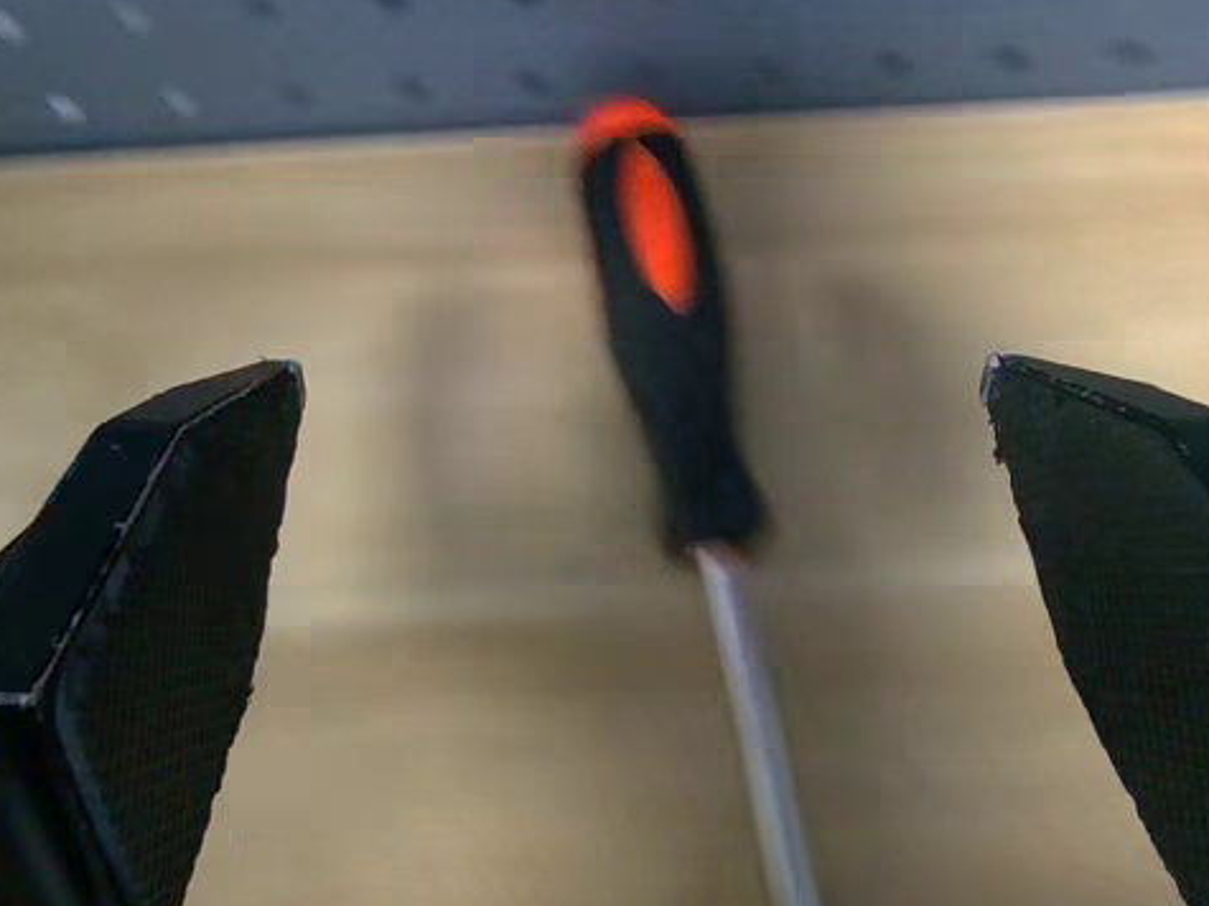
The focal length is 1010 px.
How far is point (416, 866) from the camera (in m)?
0.143
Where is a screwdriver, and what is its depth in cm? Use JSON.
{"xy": [660, 268], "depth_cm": 17.0}
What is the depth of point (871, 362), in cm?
18.1
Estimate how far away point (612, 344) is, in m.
0.172
